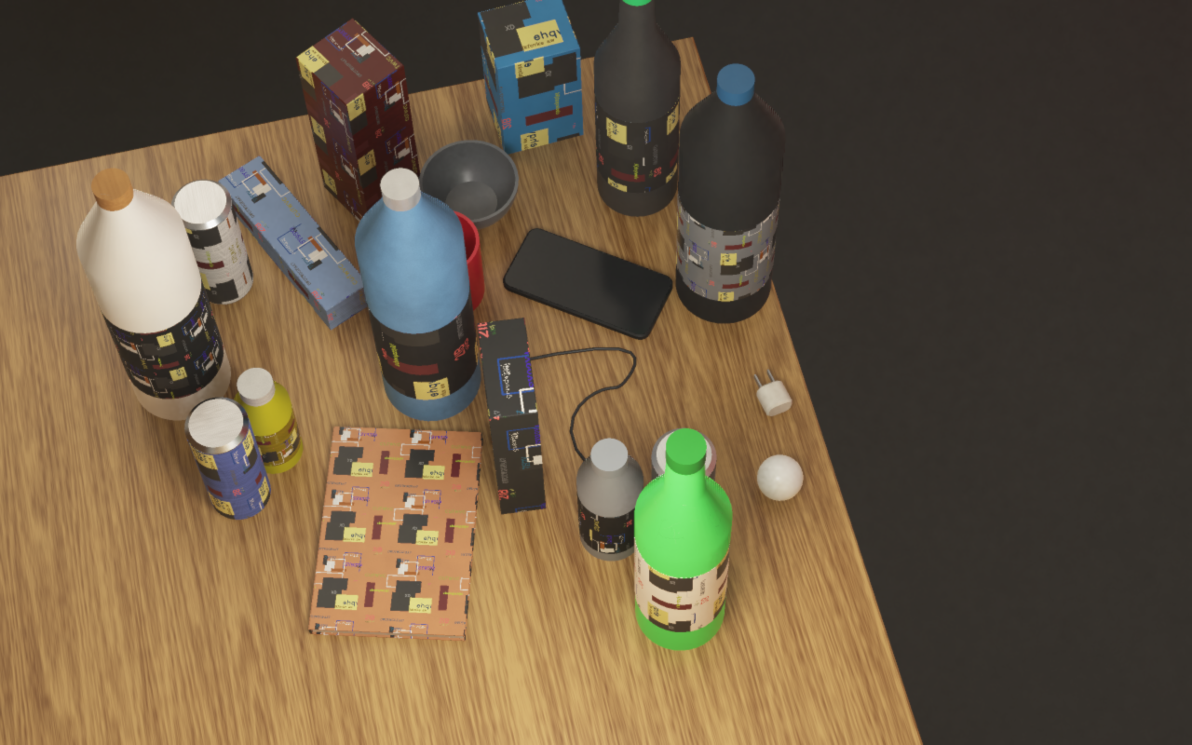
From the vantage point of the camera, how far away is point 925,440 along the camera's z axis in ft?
9.688

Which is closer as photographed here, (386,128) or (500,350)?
(500,350)

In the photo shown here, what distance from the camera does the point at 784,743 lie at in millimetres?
1830

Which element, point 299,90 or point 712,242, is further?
point 299,90

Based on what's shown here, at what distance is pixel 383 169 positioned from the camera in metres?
2.016

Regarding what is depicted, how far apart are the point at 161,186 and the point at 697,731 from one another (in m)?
0.737

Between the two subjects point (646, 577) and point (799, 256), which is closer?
point (646, 577)

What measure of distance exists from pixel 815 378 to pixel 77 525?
130.6 cm

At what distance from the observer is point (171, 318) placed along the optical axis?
1845mm

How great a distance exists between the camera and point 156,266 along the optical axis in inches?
70.22

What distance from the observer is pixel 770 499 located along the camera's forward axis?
1938mm

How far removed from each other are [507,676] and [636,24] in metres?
0.557

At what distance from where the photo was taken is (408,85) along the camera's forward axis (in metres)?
3.252

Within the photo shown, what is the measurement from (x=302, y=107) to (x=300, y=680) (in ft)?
5.003

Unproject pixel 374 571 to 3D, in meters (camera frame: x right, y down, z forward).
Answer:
(-0.189, 0.170, 1.899)

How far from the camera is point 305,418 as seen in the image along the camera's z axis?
1.985 metres

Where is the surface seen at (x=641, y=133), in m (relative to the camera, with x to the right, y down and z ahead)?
(0.040, -0.211, 1.967)

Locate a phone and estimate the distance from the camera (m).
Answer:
[588, 283], 2.039 m
